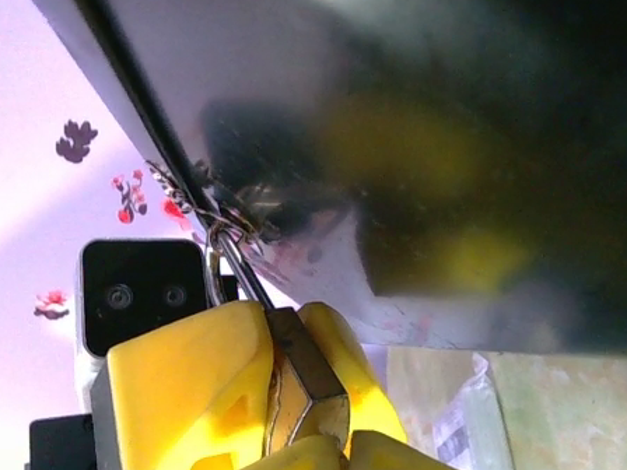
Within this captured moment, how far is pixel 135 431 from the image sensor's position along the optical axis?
0.10 metres

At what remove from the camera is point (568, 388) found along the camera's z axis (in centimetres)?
24.5

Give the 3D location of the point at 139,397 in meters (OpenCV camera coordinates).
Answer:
(-0.033, 0.031, 0.105)

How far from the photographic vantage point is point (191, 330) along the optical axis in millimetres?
107

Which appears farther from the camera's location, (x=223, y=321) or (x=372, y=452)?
(x=223, y=321)

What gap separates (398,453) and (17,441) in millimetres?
744

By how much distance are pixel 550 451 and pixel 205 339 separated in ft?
0.73

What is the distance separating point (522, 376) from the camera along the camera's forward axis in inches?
11.50

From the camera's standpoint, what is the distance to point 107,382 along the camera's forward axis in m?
0.12

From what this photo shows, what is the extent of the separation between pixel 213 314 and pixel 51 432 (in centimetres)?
7.6

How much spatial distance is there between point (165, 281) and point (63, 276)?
0.57 meters

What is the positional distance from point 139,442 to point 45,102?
2.355ft

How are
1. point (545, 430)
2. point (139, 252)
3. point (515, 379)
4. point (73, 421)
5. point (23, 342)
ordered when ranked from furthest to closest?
point (23, 342) > point (515, 379) > point (545, 430) > point (139, 252) > point (73, 421)

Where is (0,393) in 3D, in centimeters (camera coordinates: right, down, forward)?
(-38.9, 19.8, 68.1)

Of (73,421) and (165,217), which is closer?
(73,421)

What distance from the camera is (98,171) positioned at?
712 millimetres

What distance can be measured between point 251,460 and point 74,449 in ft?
0.23

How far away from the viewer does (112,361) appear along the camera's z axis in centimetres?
11.4

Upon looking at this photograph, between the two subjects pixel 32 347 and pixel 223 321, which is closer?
pixel 223 321

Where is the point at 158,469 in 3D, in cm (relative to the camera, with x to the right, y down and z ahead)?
(-2.7, 4.1, 9.4)

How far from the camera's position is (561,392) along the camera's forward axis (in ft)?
0.82

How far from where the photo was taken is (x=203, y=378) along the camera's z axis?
0.326ft

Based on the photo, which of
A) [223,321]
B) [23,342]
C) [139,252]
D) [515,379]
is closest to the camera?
[223,321]
